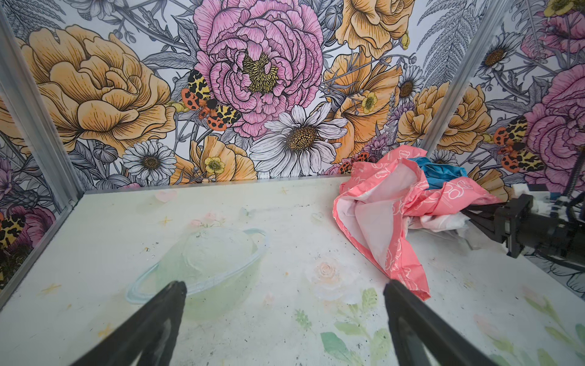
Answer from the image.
In the left-right direction, how far is the pink cloth near (402, 256) from the fingers?
=> Right by 25.2 cm
